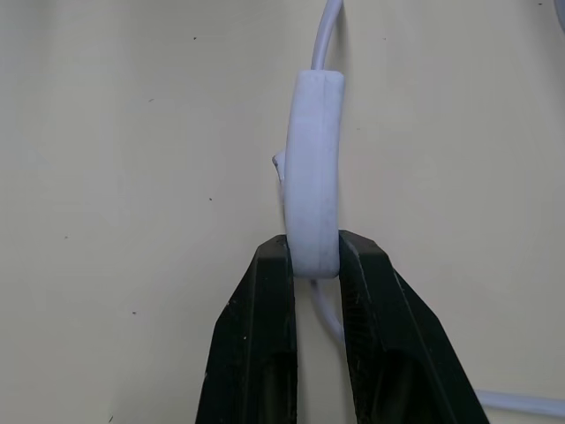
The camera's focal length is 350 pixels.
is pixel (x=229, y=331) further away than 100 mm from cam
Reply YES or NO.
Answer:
NO
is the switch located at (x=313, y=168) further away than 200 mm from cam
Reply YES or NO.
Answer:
NO
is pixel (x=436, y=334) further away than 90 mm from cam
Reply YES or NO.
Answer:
NO
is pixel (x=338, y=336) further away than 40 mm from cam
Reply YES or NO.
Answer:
YES
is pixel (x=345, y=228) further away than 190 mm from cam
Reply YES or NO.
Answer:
NO
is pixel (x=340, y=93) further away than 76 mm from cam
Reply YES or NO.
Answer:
YES
